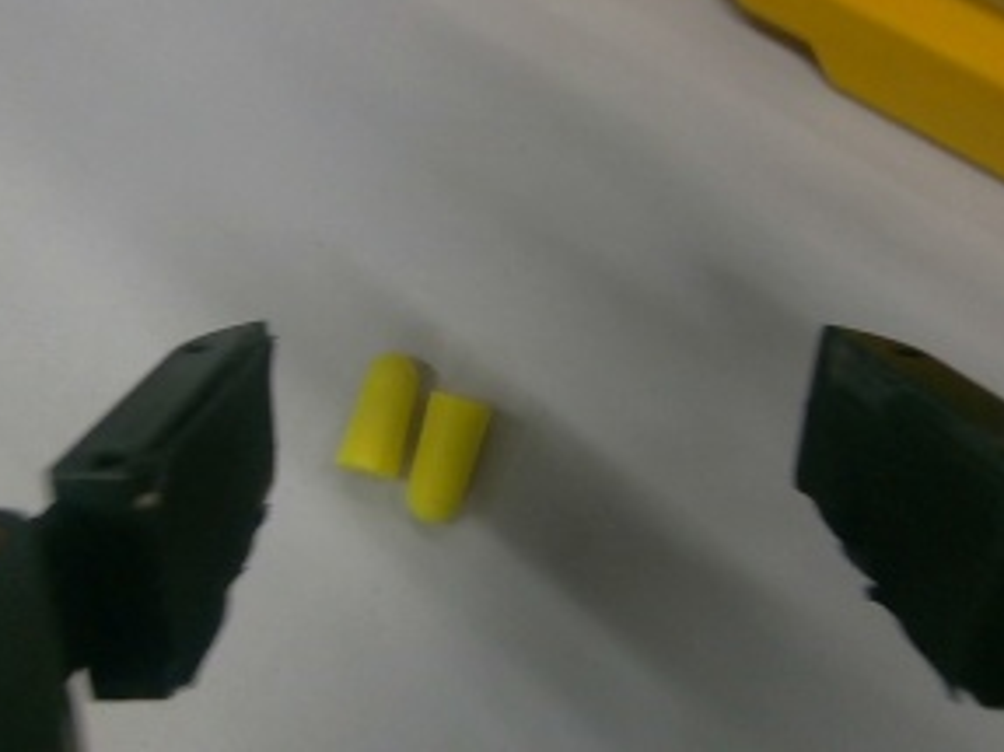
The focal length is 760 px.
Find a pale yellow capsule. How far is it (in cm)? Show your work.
Pixel: (453, 428)
Edges: (431, 518), (461, 399)
Size in the image = √((461 - 431)² + (518 - 399)²) = 123 px
Actual size ≈ 2.3 cm
Distance from the camera = focal length · actual size / size in the image = 760 · 2.3 / 123 = 14.2 cm
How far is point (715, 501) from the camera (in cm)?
14.8
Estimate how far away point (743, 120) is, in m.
0.169
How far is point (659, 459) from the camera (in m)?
0.151
